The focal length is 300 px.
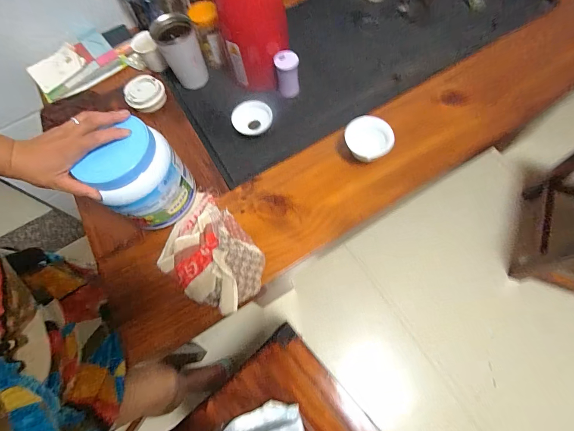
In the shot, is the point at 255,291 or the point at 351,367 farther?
the point at 351,367

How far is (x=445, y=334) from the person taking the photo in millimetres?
1225

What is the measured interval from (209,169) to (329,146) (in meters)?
0.25

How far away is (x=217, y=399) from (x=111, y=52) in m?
0.90

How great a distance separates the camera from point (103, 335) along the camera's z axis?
577mm

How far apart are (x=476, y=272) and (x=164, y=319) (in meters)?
1.35

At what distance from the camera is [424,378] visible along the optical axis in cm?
113.8

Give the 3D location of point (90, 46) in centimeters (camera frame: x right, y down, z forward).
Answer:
(-51.0, -43.9, 78.2)

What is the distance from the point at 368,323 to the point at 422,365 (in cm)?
27.4

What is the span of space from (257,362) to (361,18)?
2.996ft

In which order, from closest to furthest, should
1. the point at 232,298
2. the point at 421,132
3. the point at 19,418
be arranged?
the point at 19,418 < the point at 232,298 < the point at 421,132

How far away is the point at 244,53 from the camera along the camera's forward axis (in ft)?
2.28

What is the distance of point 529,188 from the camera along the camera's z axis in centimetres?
127.4

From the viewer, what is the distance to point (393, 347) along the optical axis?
126.7 centimetres

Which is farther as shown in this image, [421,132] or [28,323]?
[421,132]

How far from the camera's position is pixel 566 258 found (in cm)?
96.9

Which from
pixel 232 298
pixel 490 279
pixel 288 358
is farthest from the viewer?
pixel 490 279

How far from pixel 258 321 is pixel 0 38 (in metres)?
1.17

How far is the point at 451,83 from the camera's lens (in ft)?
2.11

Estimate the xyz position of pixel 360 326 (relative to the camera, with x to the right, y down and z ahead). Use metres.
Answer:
(0.339, 0.512, 1.383)

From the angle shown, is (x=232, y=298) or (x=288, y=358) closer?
(x=232, y=298)

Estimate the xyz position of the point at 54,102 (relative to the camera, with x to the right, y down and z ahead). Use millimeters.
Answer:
(-547, -267, 712)

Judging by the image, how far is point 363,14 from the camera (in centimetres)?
76.3
